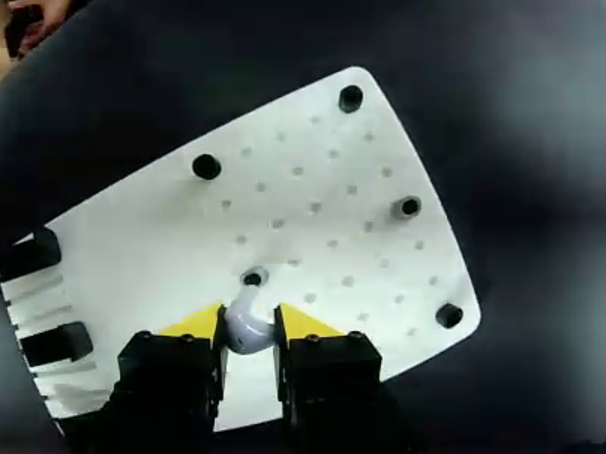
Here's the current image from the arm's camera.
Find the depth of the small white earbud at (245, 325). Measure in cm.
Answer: That's 10.5cm.
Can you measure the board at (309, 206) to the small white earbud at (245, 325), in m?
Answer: Estimated: 0.071m.
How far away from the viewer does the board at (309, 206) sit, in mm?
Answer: The camera is 155mm from the board at (309, 206).
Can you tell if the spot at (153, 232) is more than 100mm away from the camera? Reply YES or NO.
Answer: YES
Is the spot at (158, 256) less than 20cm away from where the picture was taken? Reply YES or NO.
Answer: YES
